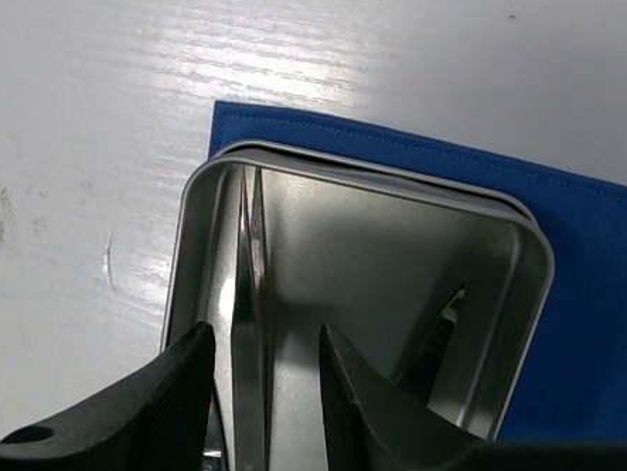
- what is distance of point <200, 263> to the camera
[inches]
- approximately 6.4 in
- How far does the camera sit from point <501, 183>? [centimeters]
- approximately 15.0 cm
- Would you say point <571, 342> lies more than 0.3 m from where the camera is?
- nope
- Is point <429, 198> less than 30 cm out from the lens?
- yep
